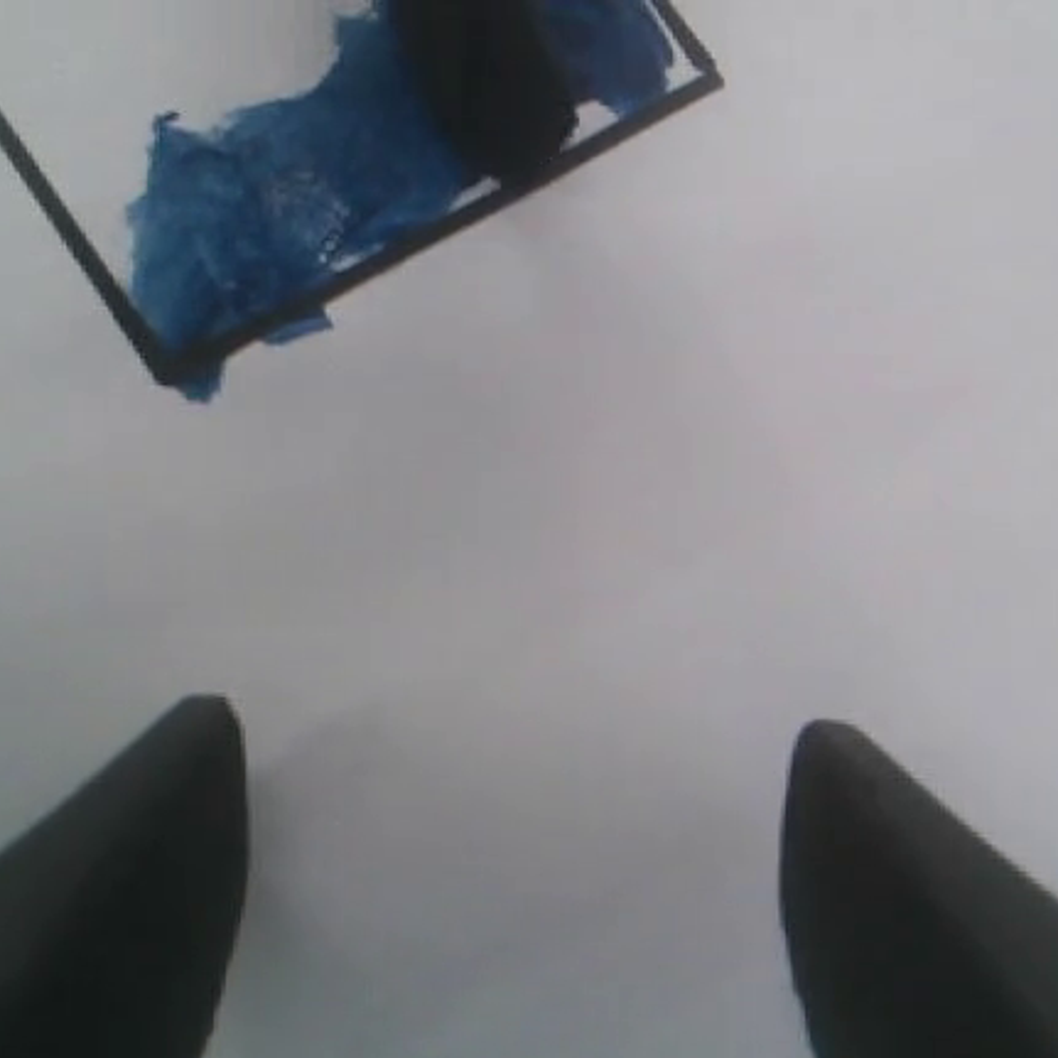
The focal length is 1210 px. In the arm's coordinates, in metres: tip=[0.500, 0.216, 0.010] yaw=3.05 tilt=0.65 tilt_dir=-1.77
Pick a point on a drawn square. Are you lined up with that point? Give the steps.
Drawn square: at (283, 207)
Going straight down, the gripper lands at: (513, 864)
Error right in the picture: about -0.032 m
Error up in the picture: about 0.083 m
Picture right, in the arm's axes = (cos(yaw), sin(yaw)) = (cos(3.05), sin(3.05)) = (-0.996, 0.091)
Picture up, in the arm's axes = (-sin(yaw), cos(yaw)) = (-0.091, -0.996)
Move = error right * picture right + error up * picture up = -0.032 * (-0.996, 0.091) + 0.083 * (-0.091, -0.996) = (0.024, -0.086) m
Target = tip + move = (0.500, 0.216) + (0.024, -0.086) = (0.524, 0.130) m
Length of the move = sqrt(0.024^2 + (-0.086)^2) = 0.089 m
Lined up (within 0.02 m)? 0.089 >= 0.02, so no
